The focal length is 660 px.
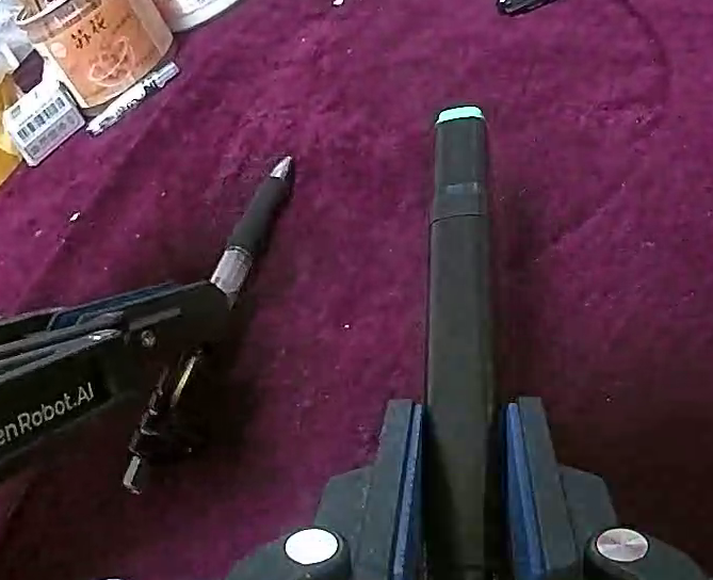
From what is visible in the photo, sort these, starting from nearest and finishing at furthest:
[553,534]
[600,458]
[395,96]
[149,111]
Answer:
[553,534] → [600,458] → [395,96] → [149,111]

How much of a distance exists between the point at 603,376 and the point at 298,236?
4.91 inches

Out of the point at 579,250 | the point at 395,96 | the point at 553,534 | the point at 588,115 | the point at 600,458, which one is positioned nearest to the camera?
the point at 553,534

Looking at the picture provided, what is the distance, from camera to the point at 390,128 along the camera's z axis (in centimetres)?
26.0

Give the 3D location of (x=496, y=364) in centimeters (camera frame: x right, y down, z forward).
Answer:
(2.7, 1.4, 12.4)

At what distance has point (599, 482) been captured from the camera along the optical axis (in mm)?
92

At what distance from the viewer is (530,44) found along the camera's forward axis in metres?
0.26

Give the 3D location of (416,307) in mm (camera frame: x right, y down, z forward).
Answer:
(18, 5, 200)

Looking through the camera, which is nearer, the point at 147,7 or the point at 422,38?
the point at 422,38

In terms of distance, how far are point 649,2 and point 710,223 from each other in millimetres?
134

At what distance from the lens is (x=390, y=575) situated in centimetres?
7.8

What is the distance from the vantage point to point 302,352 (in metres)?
0.21

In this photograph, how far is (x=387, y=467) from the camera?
98 millimetres

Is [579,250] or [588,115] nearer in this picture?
[579,250]

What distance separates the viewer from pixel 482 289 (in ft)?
0.43

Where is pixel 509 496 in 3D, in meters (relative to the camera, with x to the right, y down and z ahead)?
(0.024, 0.034, 0.101)

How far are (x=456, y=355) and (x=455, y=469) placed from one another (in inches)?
0.91

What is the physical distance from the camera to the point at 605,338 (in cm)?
16.7

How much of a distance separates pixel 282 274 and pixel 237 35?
0.683 ft

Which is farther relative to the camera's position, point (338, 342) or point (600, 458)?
point (338, 342)

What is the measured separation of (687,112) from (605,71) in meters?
0.04

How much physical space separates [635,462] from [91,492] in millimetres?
175

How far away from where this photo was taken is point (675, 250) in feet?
0.57
